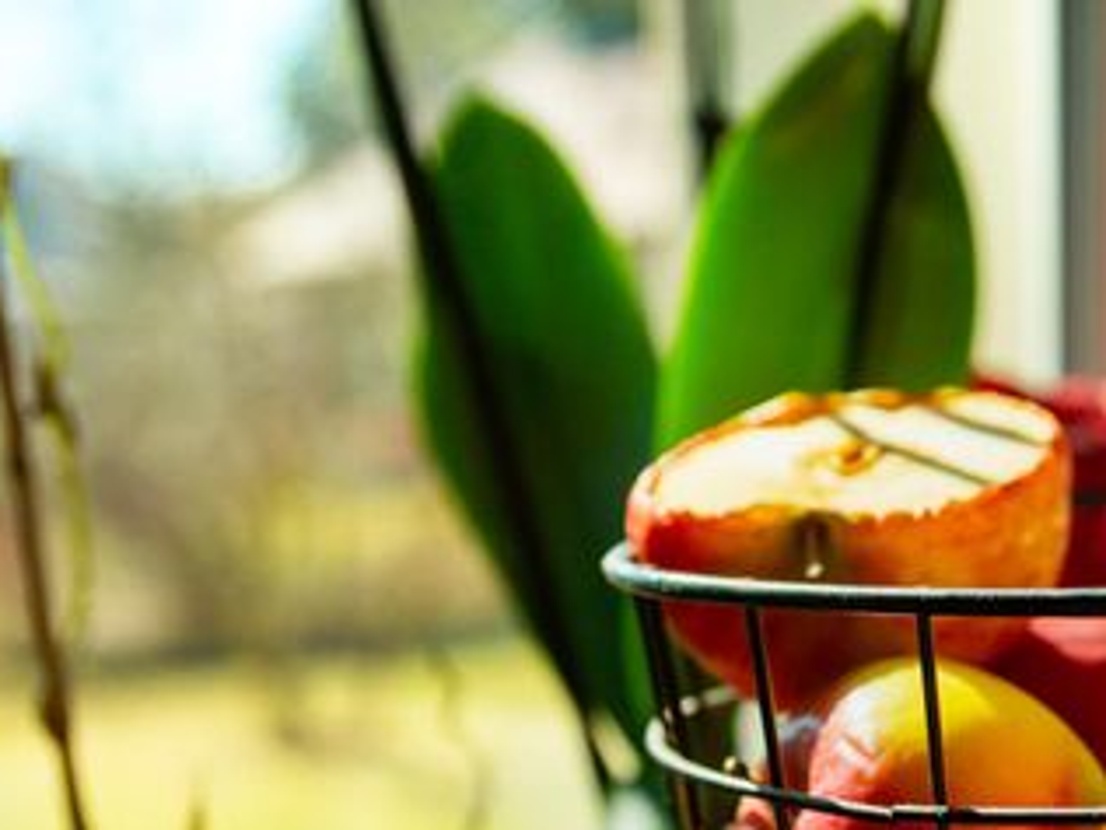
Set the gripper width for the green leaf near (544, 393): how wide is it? About 2.2 inches
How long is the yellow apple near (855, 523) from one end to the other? About 3.0 inches
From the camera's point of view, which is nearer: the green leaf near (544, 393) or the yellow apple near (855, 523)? The yellow apple
